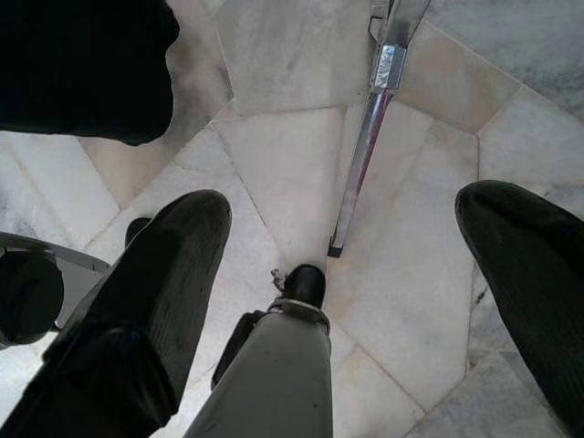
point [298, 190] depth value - 630 mm
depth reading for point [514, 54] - 604 mm
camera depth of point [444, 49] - 609 mm
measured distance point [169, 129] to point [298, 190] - 248 mm
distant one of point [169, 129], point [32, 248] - point [169, 129]
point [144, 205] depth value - 647 mm
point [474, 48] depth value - 608 mm
